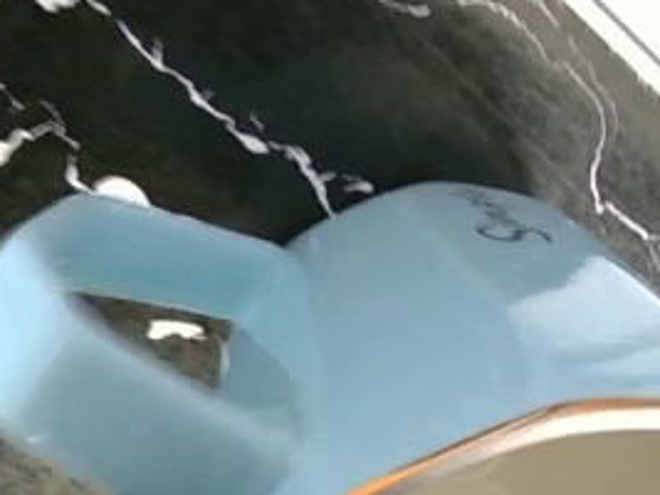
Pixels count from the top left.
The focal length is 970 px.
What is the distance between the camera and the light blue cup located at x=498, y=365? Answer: Maybe 10.2 centimetres.
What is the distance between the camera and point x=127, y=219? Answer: Maybe 14.0 centimetres.
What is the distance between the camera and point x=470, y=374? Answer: Maybe 10.2 centimetres.
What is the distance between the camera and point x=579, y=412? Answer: Maybe 9.1 centimetres.
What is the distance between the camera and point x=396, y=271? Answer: Maybe 14.4 centimetres.
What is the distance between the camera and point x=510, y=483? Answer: Maybe 16.9 centimetres.
